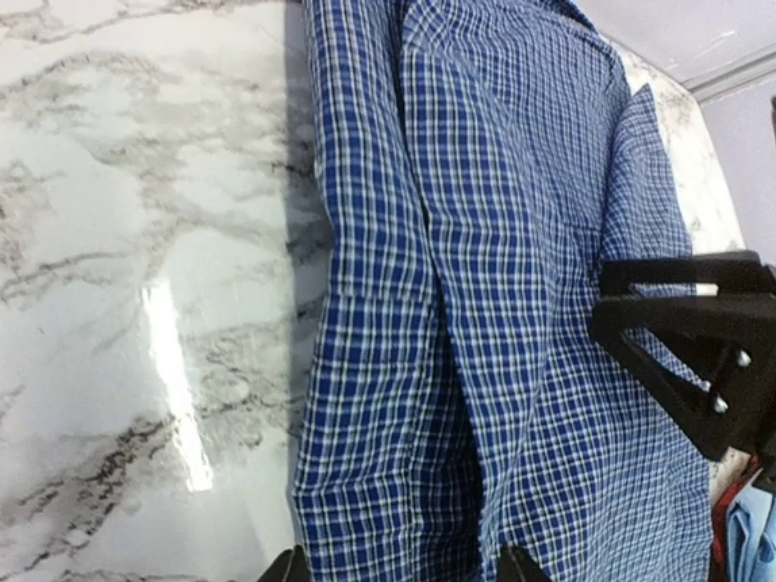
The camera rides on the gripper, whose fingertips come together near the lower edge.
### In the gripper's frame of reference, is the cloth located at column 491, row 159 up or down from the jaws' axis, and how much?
It's 0.080m up.

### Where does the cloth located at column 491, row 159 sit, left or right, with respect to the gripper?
Looks like right.

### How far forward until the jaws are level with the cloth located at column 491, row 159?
I'd say 0.100m.

